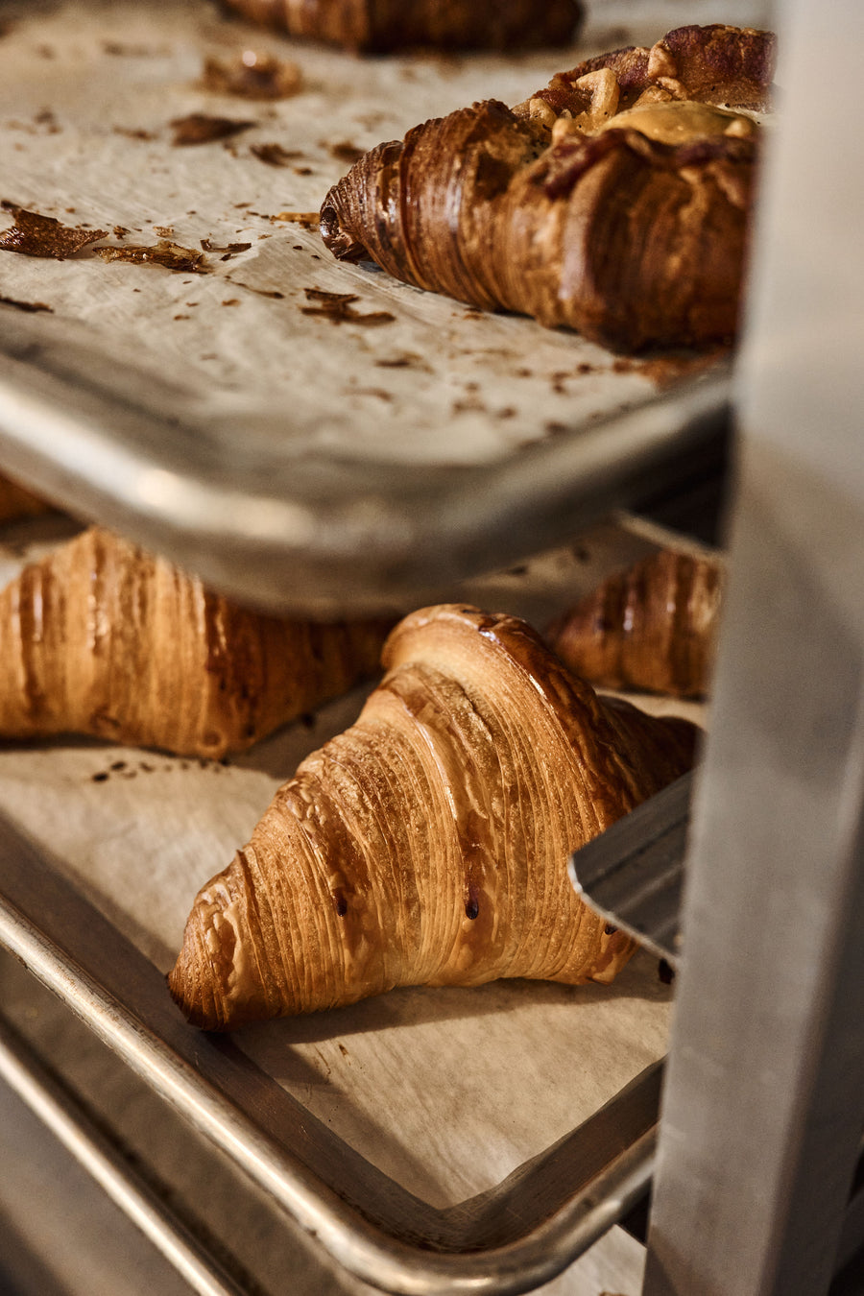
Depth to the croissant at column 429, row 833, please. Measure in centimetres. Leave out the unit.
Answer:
42.9
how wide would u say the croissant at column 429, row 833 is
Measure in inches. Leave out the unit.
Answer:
3.2
